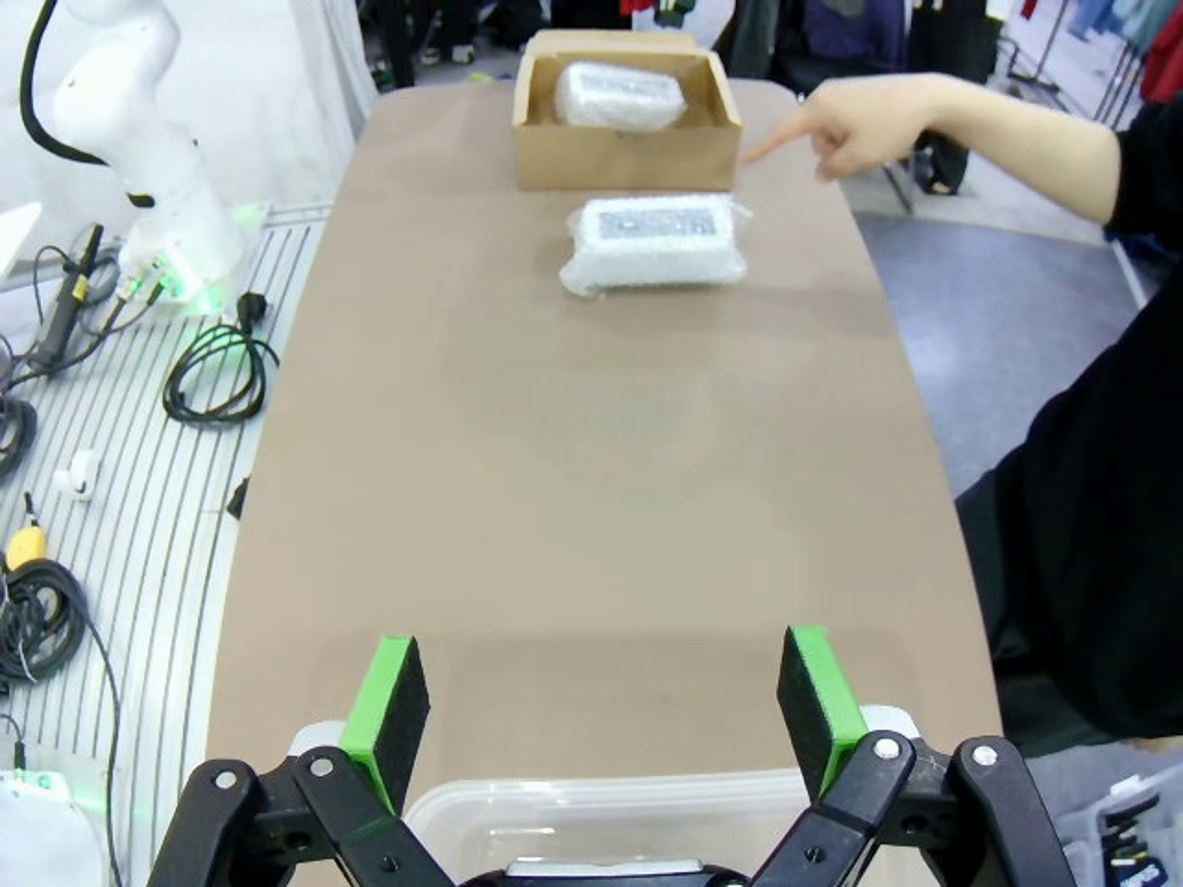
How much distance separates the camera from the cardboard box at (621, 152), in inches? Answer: It's about 26.3 inches away.
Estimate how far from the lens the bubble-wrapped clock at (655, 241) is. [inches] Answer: Depth: 23.2 inches.
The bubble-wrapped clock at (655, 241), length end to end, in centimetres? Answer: Estimated 15.1 centimetres.
